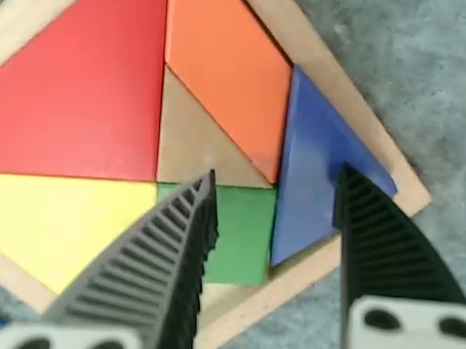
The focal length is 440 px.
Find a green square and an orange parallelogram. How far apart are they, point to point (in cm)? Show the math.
Green square: pixel (241, 235), depth ~ 13.5 cm
Orange parallelogram: pixel (226, 60), depth ~ 11.5 cm
Gap in the image plane ~ 5.1 cm
Depth gap = 13.5 - 11.5 = 2.0 cm
Total distance = sqrt(gap in the image plane**2 + depth gap**2) = sqrt(5.1**2 + 2.0**2) = 5.5 cm
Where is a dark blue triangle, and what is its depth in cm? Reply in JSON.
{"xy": [309, 157], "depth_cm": 12.5}
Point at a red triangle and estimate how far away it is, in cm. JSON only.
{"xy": [72, 88], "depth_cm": 11.5}
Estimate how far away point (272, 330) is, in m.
0.165
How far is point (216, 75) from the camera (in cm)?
11.6
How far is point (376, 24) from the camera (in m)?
0.126
